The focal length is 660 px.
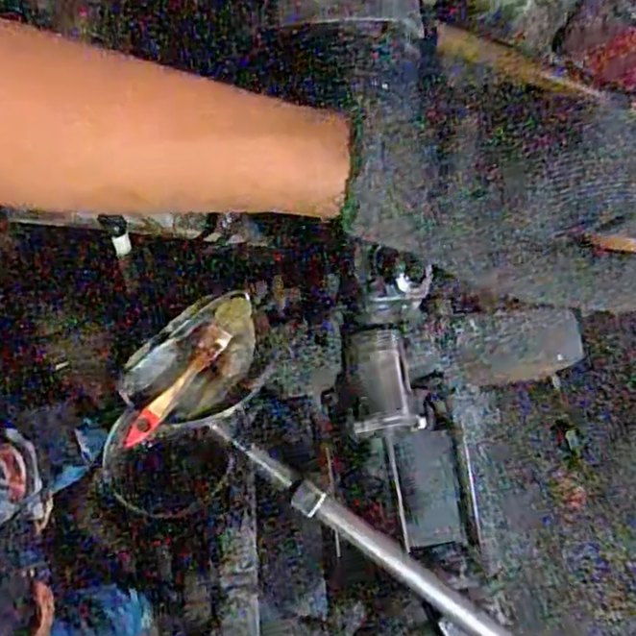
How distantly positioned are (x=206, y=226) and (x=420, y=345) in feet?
0.98

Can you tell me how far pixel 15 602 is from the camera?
43.8 centimetres

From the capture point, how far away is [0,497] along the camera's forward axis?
0.45 meters

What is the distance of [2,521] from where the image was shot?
441mm

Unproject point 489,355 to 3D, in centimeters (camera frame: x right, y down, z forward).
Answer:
(17.7, 3.9, 68.5)

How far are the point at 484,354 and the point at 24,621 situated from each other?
0.47m

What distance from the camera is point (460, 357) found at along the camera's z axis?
0.68 metres

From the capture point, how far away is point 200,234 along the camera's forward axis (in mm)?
792

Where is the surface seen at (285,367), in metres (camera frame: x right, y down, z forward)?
(-0.032, 0.048, 0.651)

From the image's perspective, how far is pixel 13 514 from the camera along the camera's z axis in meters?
0.46

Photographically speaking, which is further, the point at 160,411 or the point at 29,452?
the point at 160,411

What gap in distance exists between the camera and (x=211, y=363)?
0.65 meters

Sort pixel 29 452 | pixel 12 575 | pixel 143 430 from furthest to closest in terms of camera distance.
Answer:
pixel 143 430 > pixel 29 452 > pixel 12 575

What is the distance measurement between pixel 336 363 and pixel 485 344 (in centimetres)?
15.7

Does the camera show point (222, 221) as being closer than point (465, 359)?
No

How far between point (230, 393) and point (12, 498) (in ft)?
0.73

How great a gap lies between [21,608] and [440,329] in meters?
0.43

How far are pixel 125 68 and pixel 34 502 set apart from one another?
344 millimetres

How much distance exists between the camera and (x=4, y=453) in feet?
1.55

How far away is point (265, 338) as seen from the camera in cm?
66.0

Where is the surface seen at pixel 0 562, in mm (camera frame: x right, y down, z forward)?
(-202, 156, 424)

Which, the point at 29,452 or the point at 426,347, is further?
the point at 426,347

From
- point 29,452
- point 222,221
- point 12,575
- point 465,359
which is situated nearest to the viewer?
point 12,575
